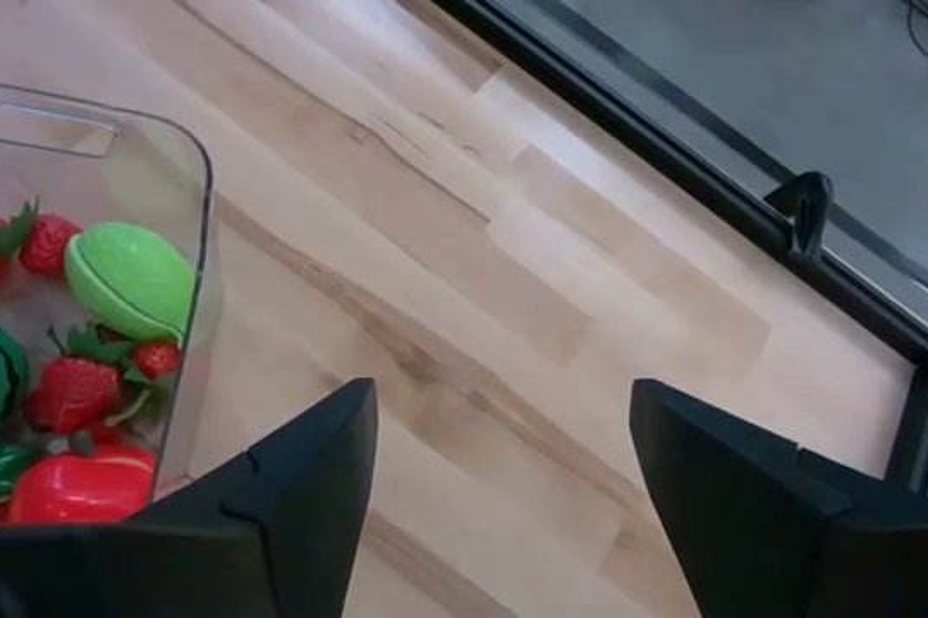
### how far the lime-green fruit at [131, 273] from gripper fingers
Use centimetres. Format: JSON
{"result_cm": 23.7}

